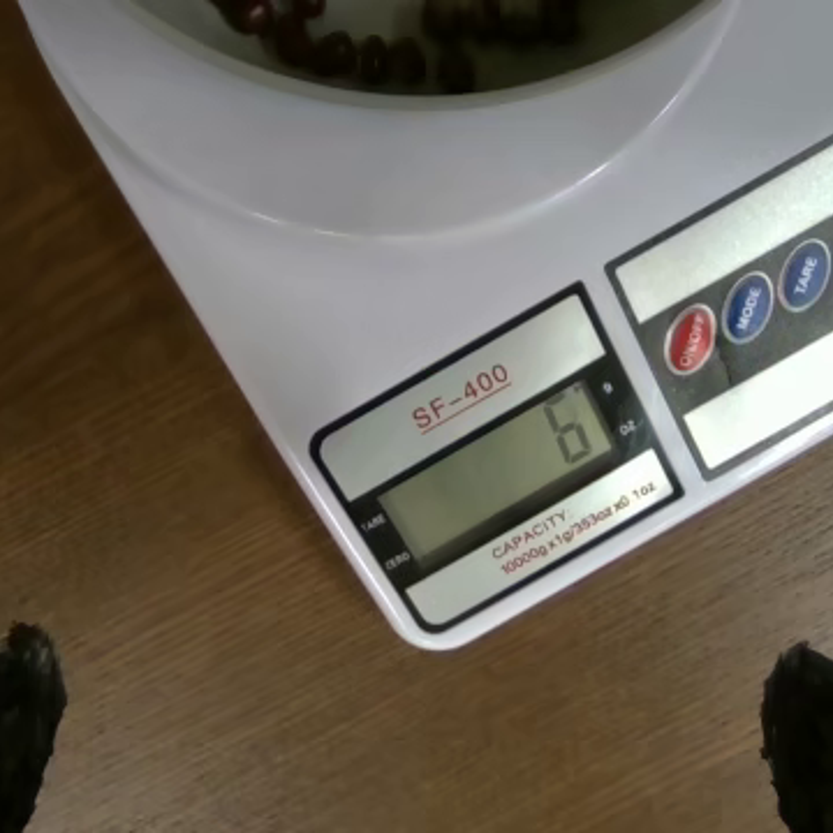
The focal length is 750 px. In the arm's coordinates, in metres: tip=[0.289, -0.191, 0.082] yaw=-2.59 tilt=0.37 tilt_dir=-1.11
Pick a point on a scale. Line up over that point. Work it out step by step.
Scale: pixel (561, 288)
Spot straight below the gripper: (411, 541)
Error right in the image ≈ 0.031 m
Error up in the image ≈ 0.056 m
Image right, in the arm's axes = (cos(yaw), sin(yaw)) = (cos(-2.59), sin(-2.59)) = (-0.852, -0.524)
Image up, in the arm's axes = (-sin(yaw), cos(yaw)) = (0.524, -0.852)
Move = error right × image right + error up × image up = 0.031 × (-0.852, -0.524) + 0.056 × (0.524, -0.852) = (0.003, -0.064) m
Target = tip + move = (0.289, -0.191) + (0.003, -0.064) = (0.292, -0.255) m
Length of the move = √(0.003² + (-0.064)²) = 0.064 m
Already lined up (within 0.02 m)? 0.064 ≥ 0.02, so no
